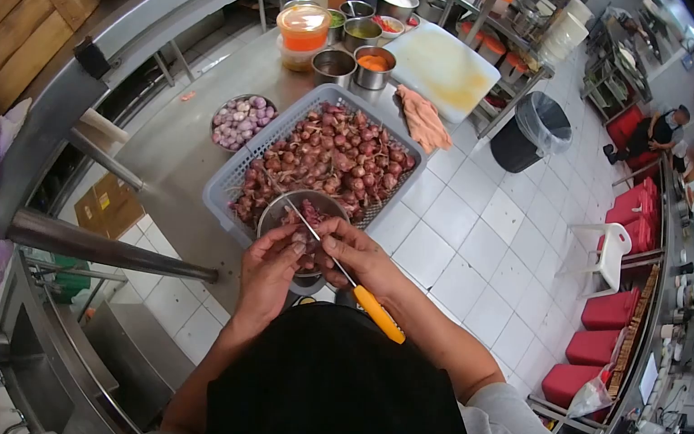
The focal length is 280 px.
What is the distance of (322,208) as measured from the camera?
0.571 metres

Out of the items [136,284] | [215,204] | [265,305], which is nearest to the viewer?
[265,305]

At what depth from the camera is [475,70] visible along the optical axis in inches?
31.16

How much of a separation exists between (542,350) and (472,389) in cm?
153.0

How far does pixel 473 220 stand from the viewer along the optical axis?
5.156 ft

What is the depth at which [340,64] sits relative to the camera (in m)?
0.654

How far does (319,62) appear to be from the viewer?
695 mm

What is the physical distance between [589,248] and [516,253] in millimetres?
811

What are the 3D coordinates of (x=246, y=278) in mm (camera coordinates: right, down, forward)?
(-136, 82, 351)

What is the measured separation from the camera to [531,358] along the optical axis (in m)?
1.292

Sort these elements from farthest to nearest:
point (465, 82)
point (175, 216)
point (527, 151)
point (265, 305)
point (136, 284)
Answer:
point (527, 151)
point (136, 284)
point (465, 82)
point (175, 216)
point (265, 305)

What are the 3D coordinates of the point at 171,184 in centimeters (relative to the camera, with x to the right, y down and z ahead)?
(-44.9, -9.4, 61.2)

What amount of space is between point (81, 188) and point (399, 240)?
2.151 meters

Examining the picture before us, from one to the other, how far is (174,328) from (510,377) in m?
2.014

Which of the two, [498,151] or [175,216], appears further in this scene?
[498,151]

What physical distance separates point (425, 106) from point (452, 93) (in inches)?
5.73

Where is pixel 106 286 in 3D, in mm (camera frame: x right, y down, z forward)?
(-1382, 376, 1113)

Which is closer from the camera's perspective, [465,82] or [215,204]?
[215,204]

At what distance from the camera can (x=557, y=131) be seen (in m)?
1.322

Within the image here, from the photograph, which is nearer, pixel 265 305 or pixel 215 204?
pixel 265 305

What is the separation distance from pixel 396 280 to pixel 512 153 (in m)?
1.728

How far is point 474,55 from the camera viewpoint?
0.803 meters

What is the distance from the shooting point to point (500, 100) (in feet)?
4.697
